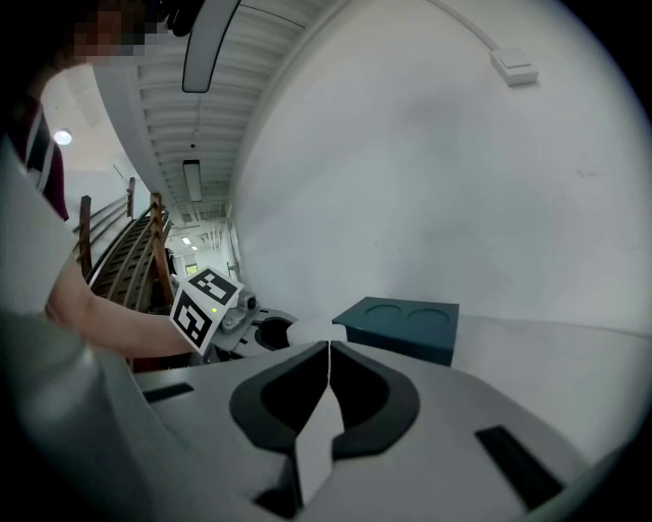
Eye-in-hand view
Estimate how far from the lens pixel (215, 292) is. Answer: 15.8 cm.
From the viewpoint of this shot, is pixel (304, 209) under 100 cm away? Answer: Yep.
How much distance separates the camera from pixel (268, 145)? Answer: 91.2 cm.
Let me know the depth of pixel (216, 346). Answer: 13.5 cm.
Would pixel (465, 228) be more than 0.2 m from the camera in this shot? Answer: Yep.
